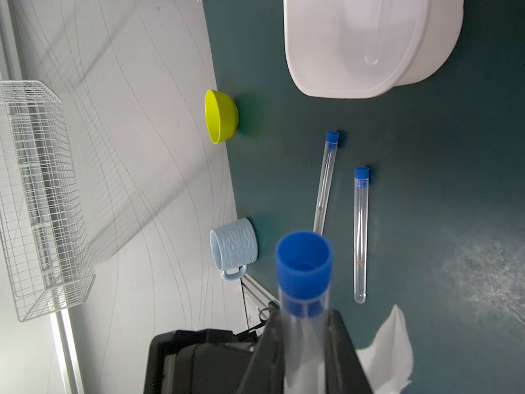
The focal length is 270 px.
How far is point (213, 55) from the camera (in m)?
0.701
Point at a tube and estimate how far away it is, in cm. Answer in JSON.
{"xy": [360, 172], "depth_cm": 29.4}
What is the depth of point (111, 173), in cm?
61.9
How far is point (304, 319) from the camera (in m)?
0.076
